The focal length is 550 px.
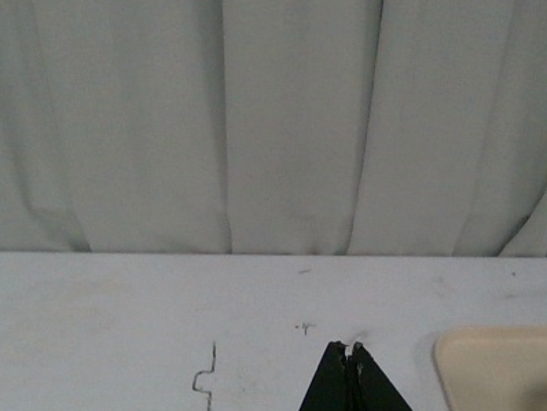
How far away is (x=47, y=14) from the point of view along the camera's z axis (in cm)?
40.8

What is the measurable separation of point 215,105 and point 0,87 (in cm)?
17.1

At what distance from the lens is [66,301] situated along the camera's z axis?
0.50 metres

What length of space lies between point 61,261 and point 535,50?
1.559 ft

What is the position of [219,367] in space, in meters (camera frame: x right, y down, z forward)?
(-0.043, 0.128, 0.427)

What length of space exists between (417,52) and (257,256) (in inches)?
9.89

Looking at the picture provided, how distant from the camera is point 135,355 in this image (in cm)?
43.9

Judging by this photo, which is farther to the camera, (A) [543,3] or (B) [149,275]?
(B) [149,275]

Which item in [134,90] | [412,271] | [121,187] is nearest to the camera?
[134,90]

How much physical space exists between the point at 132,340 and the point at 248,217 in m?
0.15

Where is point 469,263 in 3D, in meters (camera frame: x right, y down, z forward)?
(0.202, 0.060, 0.558)

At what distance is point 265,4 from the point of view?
0.41 m

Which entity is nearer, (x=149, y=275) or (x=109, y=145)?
(x=109, y=145)

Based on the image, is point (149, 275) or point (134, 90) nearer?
point (134, 90)

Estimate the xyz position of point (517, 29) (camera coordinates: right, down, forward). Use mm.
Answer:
(193, -139, 434)

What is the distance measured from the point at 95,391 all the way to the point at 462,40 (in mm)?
386

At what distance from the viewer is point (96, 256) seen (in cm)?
55.9

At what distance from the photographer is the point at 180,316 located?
1.574ft

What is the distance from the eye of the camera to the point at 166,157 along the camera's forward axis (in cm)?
47.9

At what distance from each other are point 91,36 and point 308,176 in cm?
20.9

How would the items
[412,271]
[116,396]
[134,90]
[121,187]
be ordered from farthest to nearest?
[412,271] > [121,187] > [134,90] > [116,396]

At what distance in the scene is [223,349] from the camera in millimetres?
444

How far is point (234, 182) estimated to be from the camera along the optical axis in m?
0.49
